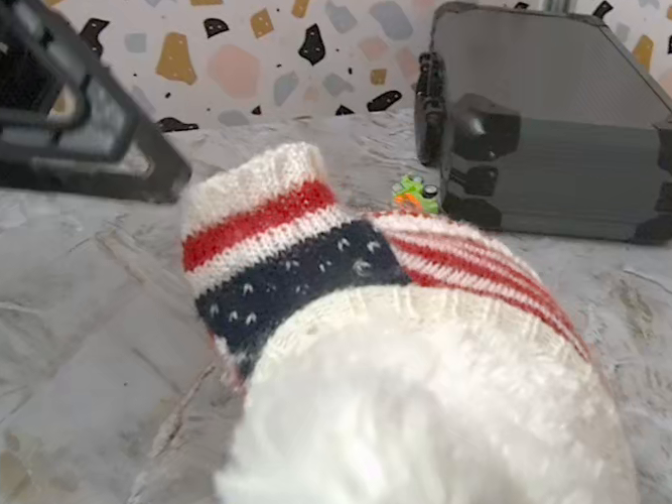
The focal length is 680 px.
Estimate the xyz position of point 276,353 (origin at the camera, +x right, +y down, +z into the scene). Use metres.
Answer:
(-0.013, 0.021, 0.157)

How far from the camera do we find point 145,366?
0.436m

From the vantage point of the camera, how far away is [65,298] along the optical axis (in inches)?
18.97

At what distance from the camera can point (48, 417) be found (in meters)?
0.402

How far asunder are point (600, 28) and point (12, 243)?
63.2 centimetres

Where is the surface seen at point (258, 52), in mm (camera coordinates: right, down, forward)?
(-83, -209, 752)

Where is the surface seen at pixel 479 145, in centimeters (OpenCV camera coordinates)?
(11.5, -8.0, 52.7)

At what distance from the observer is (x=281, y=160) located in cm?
21.4

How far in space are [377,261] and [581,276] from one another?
397 millimetres

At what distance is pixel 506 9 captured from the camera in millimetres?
781

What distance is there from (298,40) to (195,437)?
48.7 centimetres

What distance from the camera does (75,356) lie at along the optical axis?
17.35 inches

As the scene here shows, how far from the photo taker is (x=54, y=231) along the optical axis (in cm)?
54.4

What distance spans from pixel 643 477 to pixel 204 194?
0.983ft

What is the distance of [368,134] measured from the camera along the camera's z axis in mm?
707

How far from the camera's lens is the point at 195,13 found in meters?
0.710
